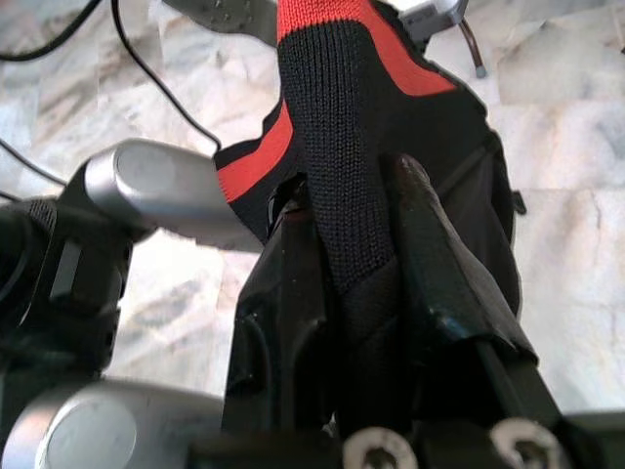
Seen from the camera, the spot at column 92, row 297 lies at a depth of 0.258 meters.
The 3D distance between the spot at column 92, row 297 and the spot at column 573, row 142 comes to 1.098 meters.
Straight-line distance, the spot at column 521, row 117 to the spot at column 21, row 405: 1.172 meters.
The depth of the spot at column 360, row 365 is 0.060 meters.
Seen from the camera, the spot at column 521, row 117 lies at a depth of 1.052 meters.
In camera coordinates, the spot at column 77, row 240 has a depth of 0.263 meters.
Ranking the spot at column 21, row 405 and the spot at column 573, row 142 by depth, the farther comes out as the spot at column 573, row 142.
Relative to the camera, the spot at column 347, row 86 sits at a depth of 0.070 meters.
